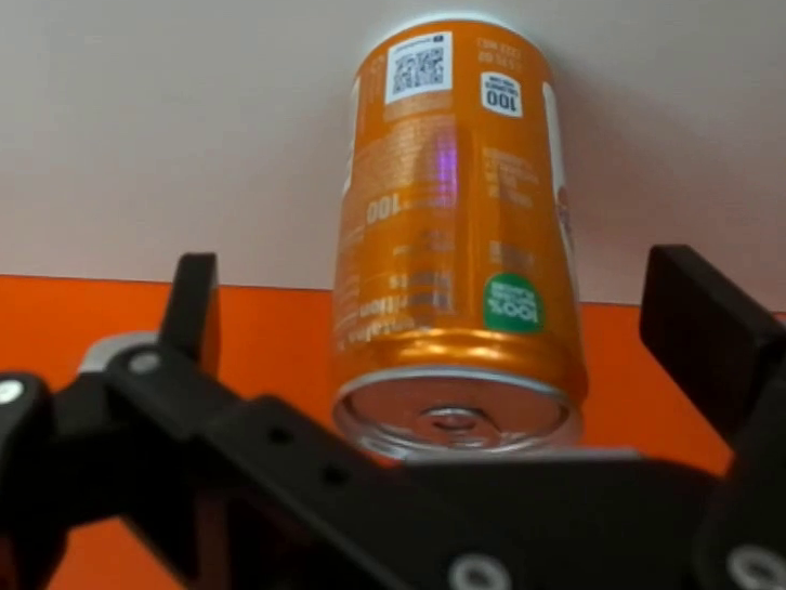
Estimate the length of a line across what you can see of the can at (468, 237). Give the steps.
Real size ~ 5.1 cm
Opposite edges: (339, 240), (570, 235)
Size in pixels = sqrt((570 - 339)**2 + (240 - 235)**2) = 231 px
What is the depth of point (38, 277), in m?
0.355
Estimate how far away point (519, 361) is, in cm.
14.9
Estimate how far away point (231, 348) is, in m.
0.330
